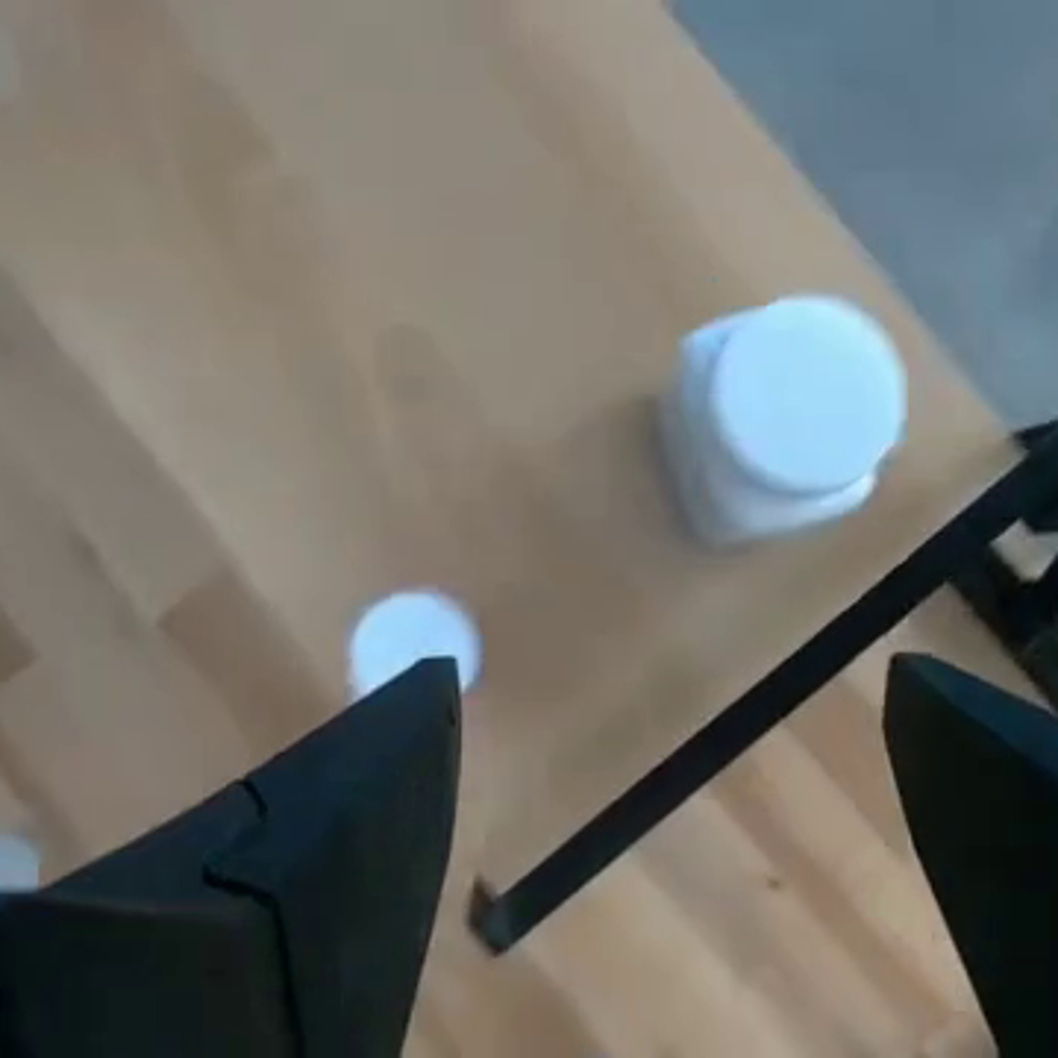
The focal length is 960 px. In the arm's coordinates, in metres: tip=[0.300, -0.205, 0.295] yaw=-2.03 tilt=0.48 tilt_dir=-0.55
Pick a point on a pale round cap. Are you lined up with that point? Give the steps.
Pale round cap: at (803, 401)
Going straight down, the gripper lands at: (610, 666)
Gap right in the image ≈ 0.034 m
Gap up in the image ≈ 0.054 m
Image right, in the arm's axes = (cos(yaw), sin(yaw)) = (cos(-2.03), sin(-2.03)) = (-0.443, -0.896)
Image up, in the arm's axes = (-sin(yaw), cos(yaw)) = (0.896, -0.443)
Move = gap right × image right + gap up × image up = 0.034 × (-0.443, -0.896) + 0.054 × (0.896, -0.443) = (0.033, -0.054) m
Target = tip + move = (0.300, -0.205) + (0.033, -0.054) = (0.333, -0.259) m
Distance to move = √(0.033² + (-0.054)²) = 0.063 m
Lined up (within 0.02 m)? 0.063 ≥ 0.02, so no
